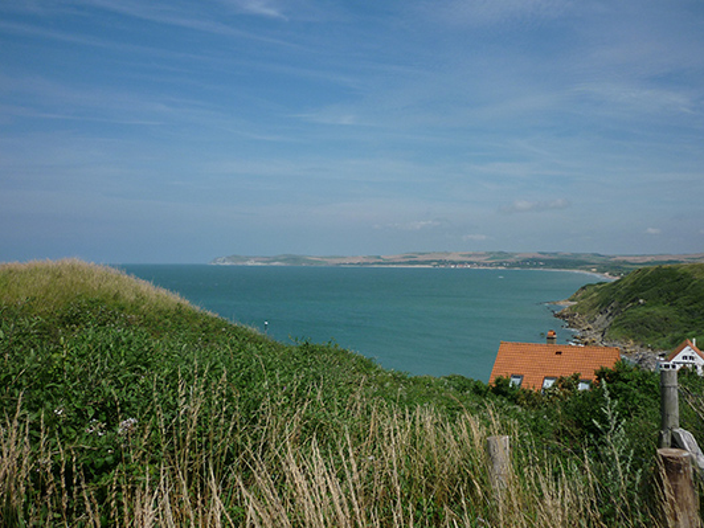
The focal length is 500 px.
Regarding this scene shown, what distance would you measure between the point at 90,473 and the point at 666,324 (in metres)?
62.6

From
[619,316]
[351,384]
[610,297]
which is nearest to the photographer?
[351,384]

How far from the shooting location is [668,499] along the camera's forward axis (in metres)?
2.93

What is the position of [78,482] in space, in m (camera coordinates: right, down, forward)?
(-1.94, 1.55, 3.64)

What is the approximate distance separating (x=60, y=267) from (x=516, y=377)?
20898mm

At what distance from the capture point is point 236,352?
7534 mm

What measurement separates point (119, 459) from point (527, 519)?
2915 mm

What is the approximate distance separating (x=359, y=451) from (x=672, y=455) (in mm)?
2522

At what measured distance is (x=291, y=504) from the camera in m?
3.60

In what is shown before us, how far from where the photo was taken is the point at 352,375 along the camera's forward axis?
9.41 meters

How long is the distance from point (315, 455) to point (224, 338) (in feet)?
21.9

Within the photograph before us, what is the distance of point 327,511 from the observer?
3.04 metres

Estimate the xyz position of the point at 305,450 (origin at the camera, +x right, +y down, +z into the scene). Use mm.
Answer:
(-415, 1660, 4494)

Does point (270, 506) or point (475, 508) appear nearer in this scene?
point (270, 506)

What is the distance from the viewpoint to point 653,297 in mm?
65363

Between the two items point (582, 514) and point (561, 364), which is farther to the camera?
point (561, 364)

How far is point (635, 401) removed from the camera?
25.0 feet

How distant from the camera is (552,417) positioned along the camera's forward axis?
8.68m

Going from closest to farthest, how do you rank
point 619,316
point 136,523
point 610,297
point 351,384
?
point 136,523 < point 351,384 < point 619,316 < point 610,297

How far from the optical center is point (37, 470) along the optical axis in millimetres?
3382

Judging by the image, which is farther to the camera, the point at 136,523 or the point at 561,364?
the point at 561,364

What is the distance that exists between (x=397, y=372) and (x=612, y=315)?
208 feet

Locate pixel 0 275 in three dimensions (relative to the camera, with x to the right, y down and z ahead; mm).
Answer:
(-8355, 287, 12250)
